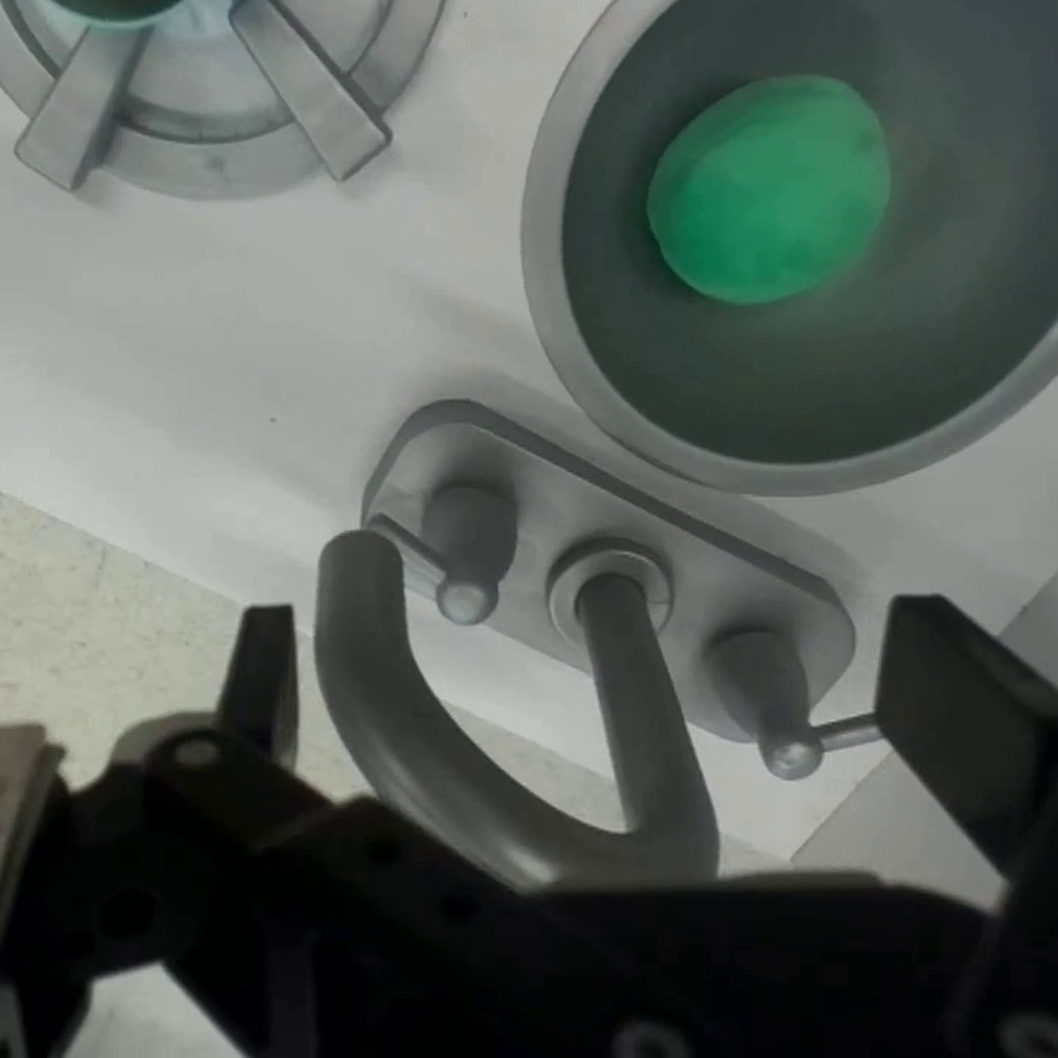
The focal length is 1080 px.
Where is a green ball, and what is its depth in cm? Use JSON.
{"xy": [775, 193], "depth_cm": 30.3}
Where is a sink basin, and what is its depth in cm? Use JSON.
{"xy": [988, 353], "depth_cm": 31.2}
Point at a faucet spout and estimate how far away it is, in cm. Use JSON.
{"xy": [415, 742], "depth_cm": 19.2}
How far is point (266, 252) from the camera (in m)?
0.320
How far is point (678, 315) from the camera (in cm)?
32.7
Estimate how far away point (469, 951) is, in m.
0.080
